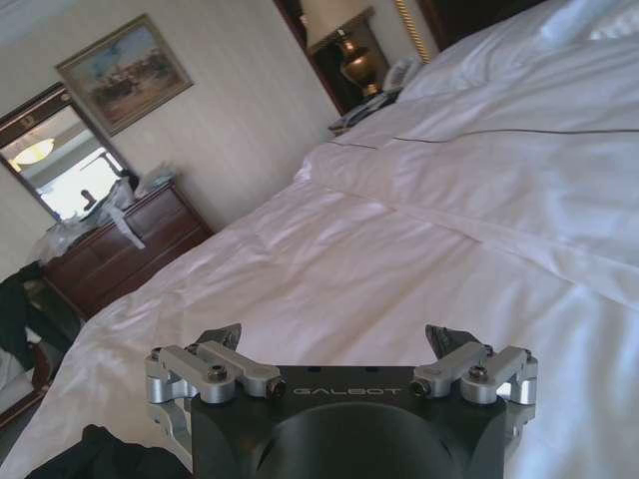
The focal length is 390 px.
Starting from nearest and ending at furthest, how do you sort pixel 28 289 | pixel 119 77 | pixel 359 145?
pixel 359 145
pixel 28 289
pixel 119 77

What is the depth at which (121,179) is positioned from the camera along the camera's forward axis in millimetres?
2932

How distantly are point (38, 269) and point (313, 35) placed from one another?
2457 mm

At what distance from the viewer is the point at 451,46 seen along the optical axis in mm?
1847

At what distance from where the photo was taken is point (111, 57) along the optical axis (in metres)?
3.07

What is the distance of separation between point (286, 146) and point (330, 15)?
156.9cm

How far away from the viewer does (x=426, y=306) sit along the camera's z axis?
49.5cm

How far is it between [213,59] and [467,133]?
311.3cm

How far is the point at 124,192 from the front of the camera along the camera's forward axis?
2.91 metres

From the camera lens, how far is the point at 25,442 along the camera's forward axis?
894mm

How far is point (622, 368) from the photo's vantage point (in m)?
0.31

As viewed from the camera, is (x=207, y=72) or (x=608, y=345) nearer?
(x=608, y=345)

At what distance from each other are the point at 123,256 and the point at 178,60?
5.496ft

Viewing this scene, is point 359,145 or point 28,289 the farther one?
point 28,289

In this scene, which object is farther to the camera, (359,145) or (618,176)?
(359,145)

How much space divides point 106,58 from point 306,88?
1.65 meters

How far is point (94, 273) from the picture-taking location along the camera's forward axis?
290.5 cm

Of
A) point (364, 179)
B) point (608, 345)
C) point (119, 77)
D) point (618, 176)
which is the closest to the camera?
point (608, 345)

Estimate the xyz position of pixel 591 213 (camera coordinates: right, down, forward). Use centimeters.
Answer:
(29.4, -3.2, 41.2)

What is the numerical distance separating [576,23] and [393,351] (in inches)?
46.23

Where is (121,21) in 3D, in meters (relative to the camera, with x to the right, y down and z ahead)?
(-1.521, -1.742, 3.042)

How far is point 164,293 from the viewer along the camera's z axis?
1319 millimetres

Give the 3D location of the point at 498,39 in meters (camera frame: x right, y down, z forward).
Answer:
(0.613, -0.679, 1.291)
